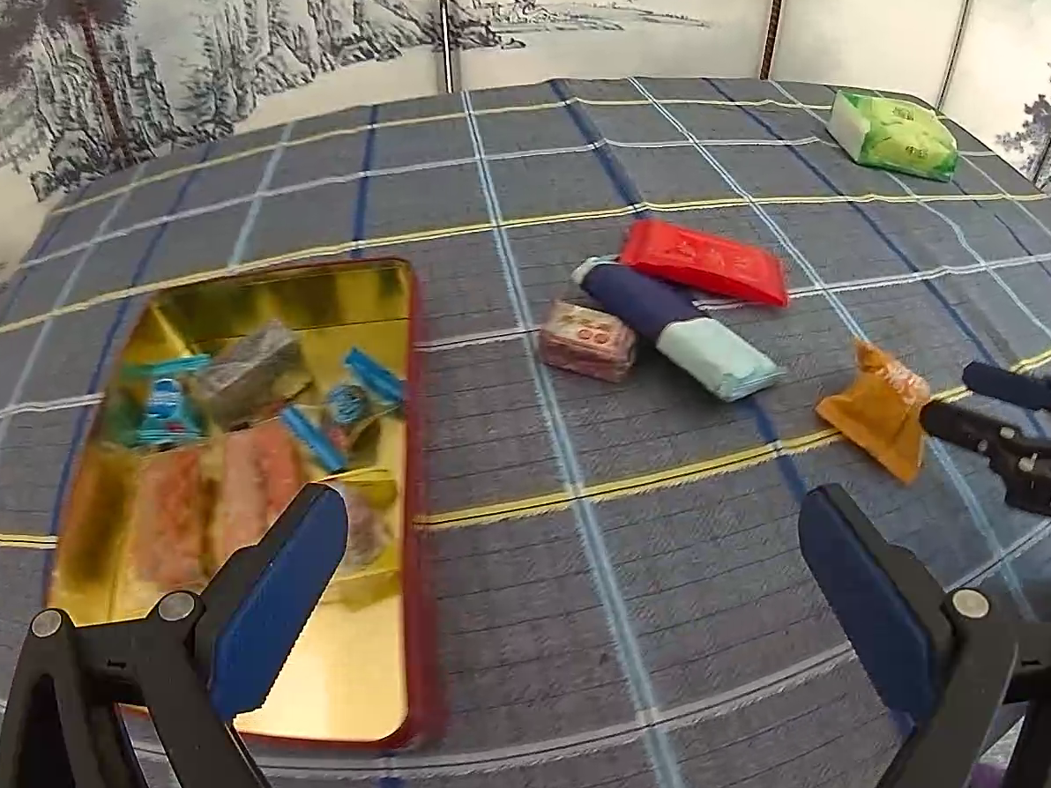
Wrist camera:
To widen the gap between the small pink-brown block at (589,342) and the grey packet at (249,366) by moving only the small pink-brown block at (589,342), should it be shoved left or right in the image?

right

A vertical partition drawn in the image halfway between the small pink-brown block at (589,342) and the grey packet at (249,366) splits the picture in two. Which part holds the small pink-brown block at (589,342): left or right?

right

